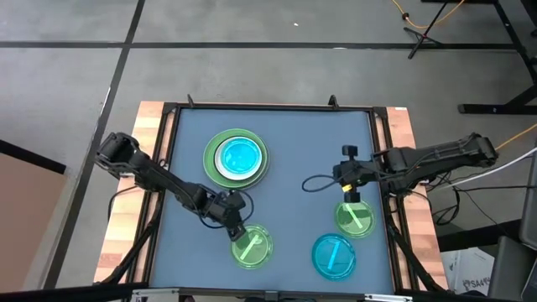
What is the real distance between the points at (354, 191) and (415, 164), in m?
0.206
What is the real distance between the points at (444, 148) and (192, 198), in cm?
68.3
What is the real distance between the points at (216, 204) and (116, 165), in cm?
28.5
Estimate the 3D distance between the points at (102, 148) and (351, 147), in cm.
70.7
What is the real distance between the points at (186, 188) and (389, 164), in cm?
55.0
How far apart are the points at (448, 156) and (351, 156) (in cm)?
25.8
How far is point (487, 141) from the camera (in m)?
0.727
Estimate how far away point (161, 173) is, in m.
0.703
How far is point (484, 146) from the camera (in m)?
0.720
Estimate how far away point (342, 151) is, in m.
0.857
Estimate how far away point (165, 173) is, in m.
0.709
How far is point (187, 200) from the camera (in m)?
0.739
